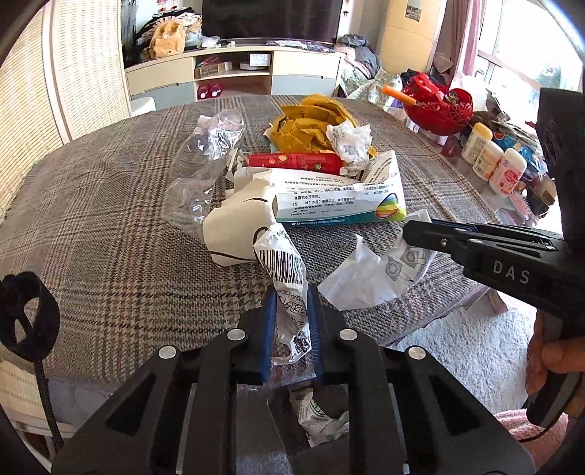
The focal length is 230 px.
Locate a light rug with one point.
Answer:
(475, 347)

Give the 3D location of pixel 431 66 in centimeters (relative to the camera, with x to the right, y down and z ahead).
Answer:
(115.6, -140.6, 119.3)

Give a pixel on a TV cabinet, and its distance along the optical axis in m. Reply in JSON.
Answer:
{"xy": [234, 77], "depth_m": 1.278}

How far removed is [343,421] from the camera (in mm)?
355

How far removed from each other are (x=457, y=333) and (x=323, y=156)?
2.285 feet

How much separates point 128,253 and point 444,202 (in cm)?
38.4

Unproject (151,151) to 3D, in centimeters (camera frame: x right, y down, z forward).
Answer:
(-21.7, -12.8, 27.7)

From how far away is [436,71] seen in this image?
4.054 ft

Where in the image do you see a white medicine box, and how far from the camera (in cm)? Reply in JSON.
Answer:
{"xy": [340, 205], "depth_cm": 17.0}

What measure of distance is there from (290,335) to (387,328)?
76 mm

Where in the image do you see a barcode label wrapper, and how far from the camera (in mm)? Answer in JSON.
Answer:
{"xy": [282, 263], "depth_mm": 118}

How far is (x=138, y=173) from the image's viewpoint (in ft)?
0.794

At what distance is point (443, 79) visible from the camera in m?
1.216

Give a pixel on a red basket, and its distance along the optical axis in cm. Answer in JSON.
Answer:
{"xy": [439, 110], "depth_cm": 38.2}

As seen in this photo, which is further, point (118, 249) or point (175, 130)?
point (175, 130)

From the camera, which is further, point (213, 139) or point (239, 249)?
point (213, 139)

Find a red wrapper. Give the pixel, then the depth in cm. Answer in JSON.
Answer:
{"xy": [293, 163], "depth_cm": 20.1}

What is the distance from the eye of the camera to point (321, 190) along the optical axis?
0.161m

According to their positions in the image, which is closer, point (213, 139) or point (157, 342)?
point (157, 342)

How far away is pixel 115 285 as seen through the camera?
0.483ft

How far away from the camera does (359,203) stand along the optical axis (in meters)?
0.174

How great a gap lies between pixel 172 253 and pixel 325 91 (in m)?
1.609

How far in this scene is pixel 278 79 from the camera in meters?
1.220
